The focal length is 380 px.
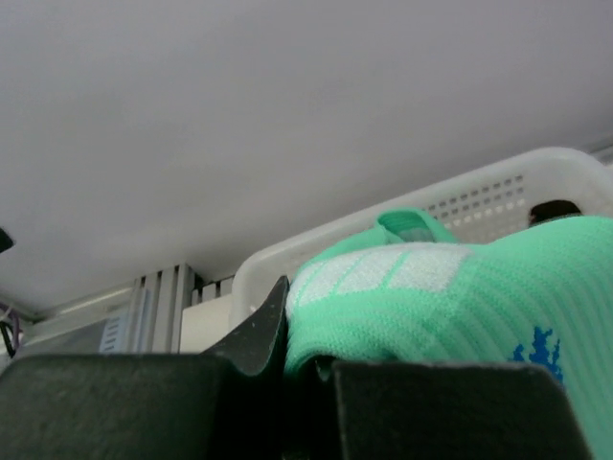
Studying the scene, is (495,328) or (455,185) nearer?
(495,328)

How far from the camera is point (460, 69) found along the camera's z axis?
39.4 centimetres

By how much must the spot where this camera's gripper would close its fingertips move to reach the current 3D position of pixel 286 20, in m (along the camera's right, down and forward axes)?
(-0.014, -0.213, 0.188)

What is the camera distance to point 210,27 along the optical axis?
13.13 inches

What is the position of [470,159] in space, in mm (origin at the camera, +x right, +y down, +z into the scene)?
(215, -96, 488)

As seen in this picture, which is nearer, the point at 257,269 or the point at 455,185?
the point at 455,185

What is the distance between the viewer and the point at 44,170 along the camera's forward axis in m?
0.42

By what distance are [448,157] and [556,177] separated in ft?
0.53

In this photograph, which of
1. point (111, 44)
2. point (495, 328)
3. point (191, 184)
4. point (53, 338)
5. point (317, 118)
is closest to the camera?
point (495, 328)

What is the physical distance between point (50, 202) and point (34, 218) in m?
0.04

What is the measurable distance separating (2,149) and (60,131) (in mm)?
69

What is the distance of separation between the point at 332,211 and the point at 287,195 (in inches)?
2.82

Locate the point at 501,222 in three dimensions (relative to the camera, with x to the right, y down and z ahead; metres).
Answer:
(0.194, -0.010, 0.372)

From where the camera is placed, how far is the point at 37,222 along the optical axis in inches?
18.67

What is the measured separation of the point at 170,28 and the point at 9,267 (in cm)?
42.5

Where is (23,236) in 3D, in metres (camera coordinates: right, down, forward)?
(-0.371, 0.004, 0.486)

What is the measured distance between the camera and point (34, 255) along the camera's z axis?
516 mm

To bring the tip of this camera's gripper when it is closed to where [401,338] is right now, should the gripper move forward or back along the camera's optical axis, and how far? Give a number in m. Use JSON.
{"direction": "back", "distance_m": 0.088}

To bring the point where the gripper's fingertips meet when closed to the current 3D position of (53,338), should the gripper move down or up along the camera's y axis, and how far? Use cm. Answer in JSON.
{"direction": "down", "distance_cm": 14.2}

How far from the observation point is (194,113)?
0.39 m

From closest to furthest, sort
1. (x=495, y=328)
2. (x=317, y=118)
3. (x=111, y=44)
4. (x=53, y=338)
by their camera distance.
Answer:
1. (x=495, y=328)
2. (x=111, y=44)
3. (x=317, y=118)
4. (x=53, y=338)

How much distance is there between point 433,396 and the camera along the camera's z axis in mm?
32

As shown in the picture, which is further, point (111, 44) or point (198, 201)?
point (198, 201)

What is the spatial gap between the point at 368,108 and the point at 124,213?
0.33m

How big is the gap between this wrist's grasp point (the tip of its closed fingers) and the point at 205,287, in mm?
430

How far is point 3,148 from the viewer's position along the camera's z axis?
1.290ft

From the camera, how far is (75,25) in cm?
31.9
